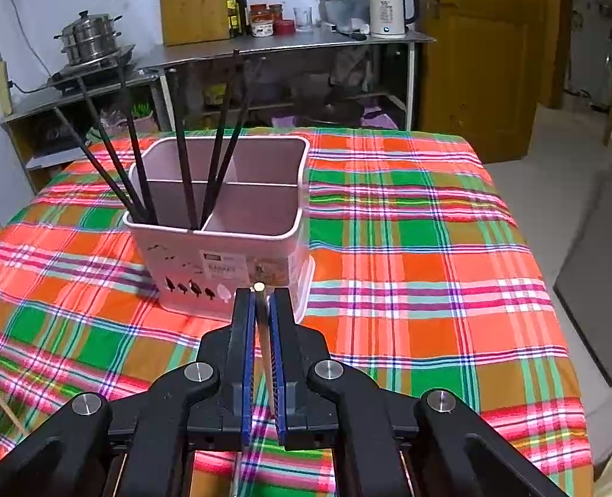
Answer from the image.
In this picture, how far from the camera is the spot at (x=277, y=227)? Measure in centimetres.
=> Estimated at 29.9 centimetres.
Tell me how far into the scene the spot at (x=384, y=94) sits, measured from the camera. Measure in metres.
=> Roughly 1.576 metres.
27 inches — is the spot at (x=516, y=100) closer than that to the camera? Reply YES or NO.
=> NO
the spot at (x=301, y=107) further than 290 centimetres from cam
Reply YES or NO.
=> NO
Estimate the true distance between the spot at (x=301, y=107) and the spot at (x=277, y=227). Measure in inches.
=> About 56.4 inches.
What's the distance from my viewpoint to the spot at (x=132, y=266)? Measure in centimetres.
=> Roughly 38.4 centimetres.
